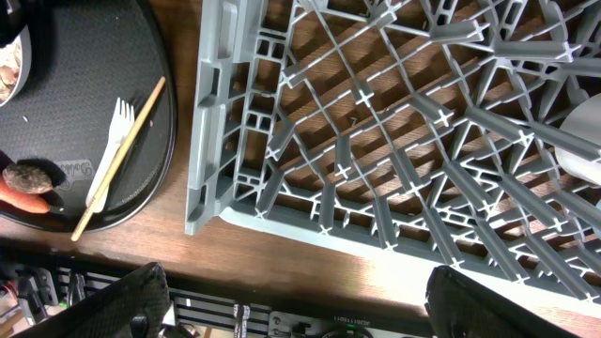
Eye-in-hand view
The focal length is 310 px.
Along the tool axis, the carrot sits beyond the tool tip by 24.4 cm.
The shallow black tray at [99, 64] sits 33.0 cm from the gripper's fingertips.
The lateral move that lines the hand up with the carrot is 33.5 cm left.
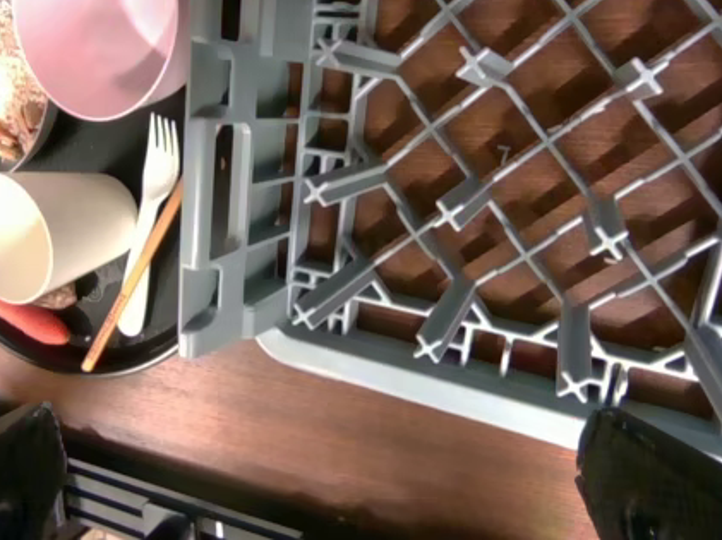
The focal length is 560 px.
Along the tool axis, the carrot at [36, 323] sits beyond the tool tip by 27.4 cm.
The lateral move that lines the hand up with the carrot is 21.5 cm left.
